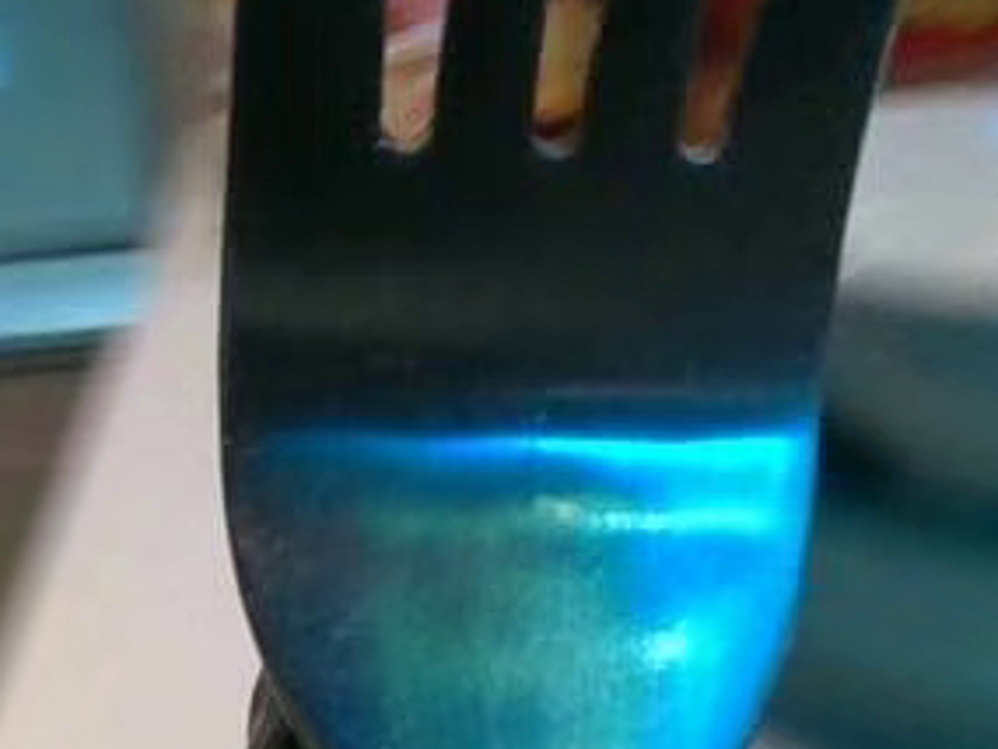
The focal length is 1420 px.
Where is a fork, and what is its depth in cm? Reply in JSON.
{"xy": [516, 397], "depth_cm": 7.6}
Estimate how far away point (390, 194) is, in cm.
7.6
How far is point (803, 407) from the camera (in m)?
0.078
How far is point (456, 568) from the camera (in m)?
0.074
